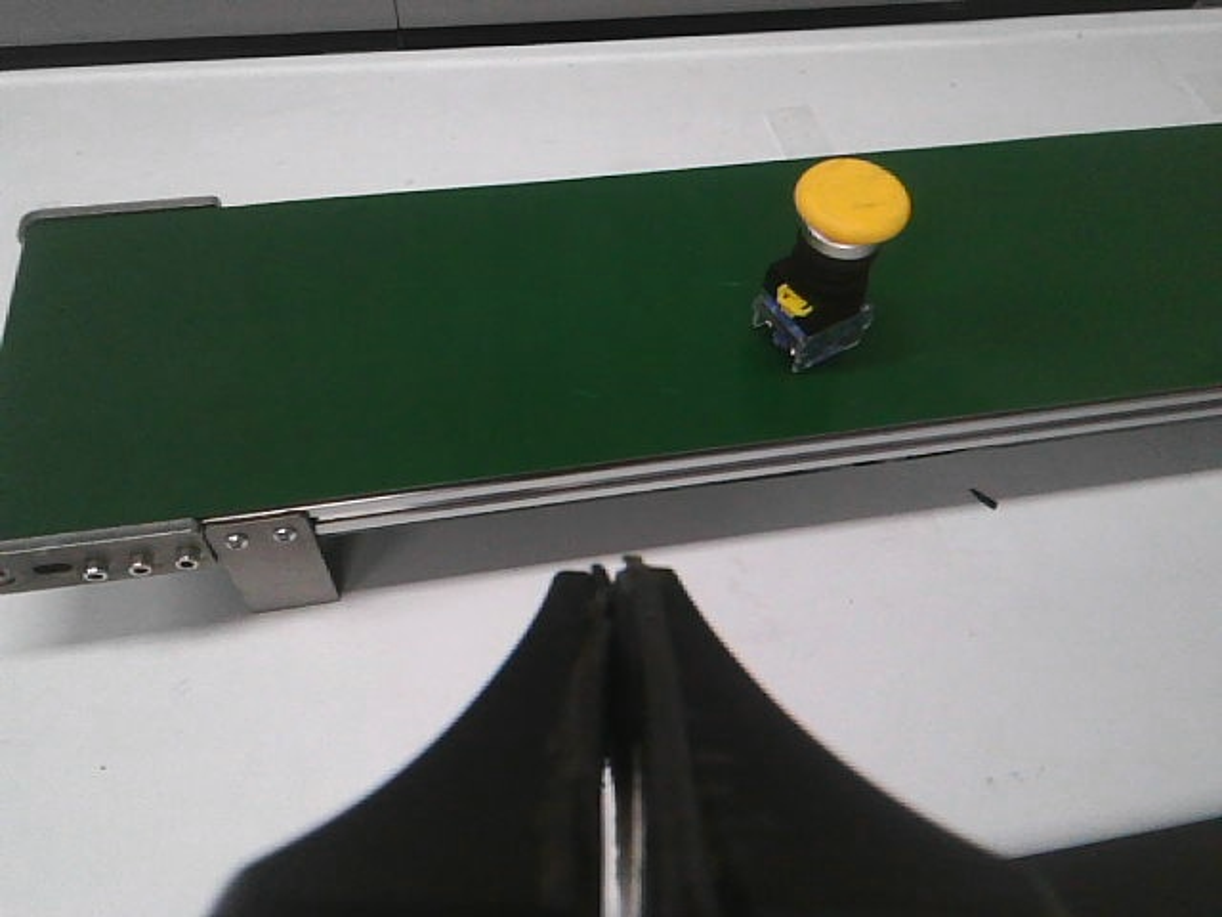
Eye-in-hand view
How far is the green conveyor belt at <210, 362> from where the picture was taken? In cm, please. Roughly 34.9cm
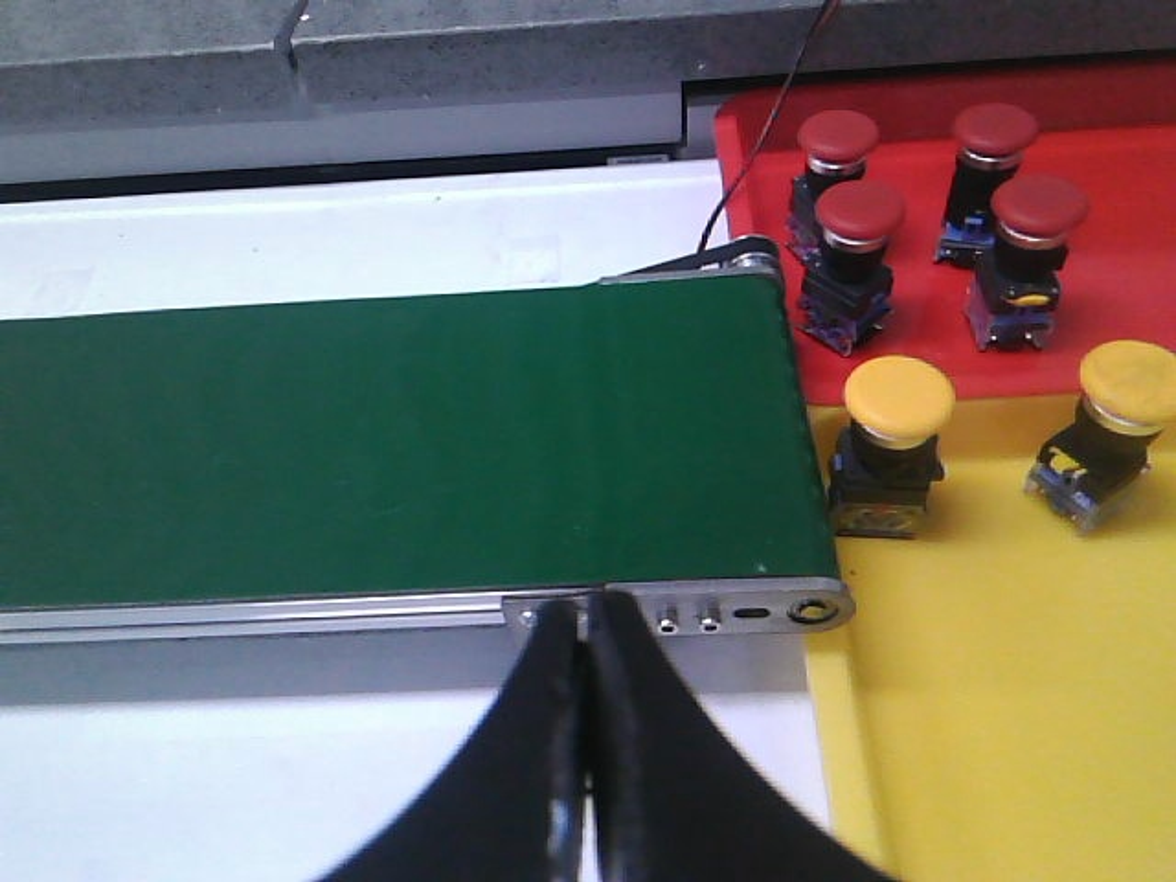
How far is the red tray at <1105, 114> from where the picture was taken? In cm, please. Roughly 53.2cm
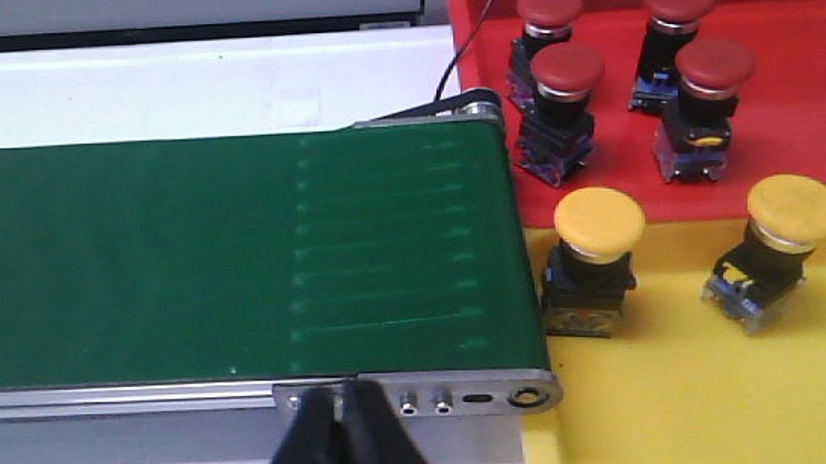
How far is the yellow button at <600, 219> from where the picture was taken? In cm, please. Roughly 32.3cm
